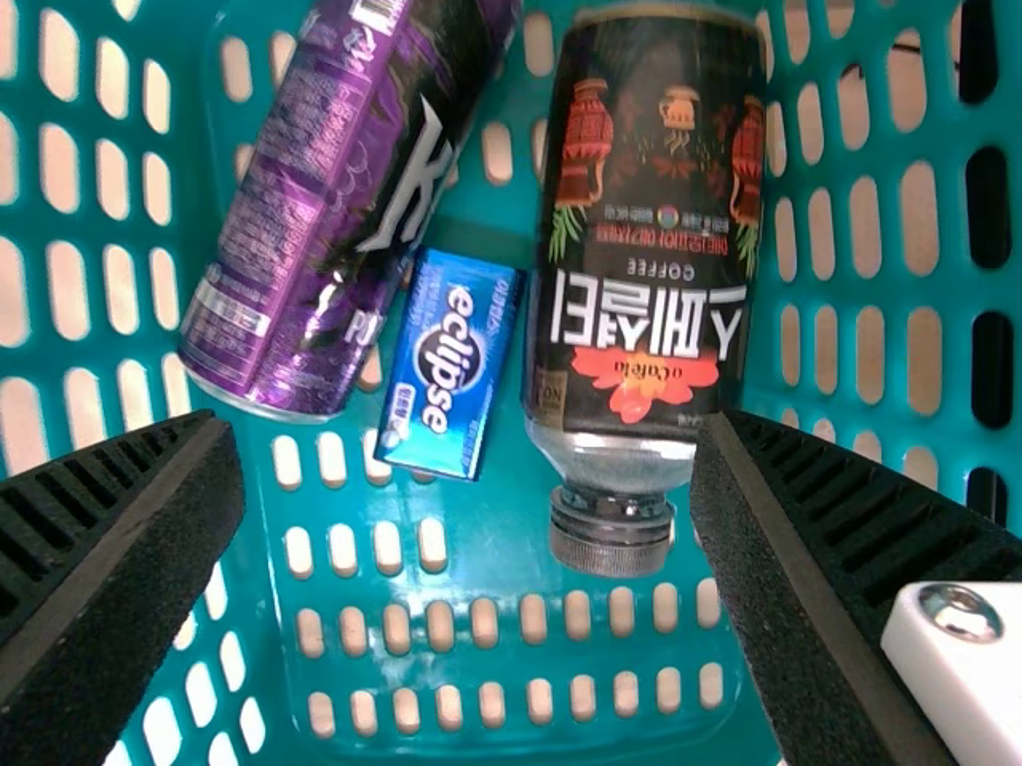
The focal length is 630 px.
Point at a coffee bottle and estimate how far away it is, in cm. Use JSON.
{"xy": [647, 240], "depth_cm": 16.6}
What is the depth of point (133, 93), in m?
0.189
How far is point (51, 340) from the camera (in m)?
0.157
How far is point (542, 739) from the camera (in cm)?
25.6
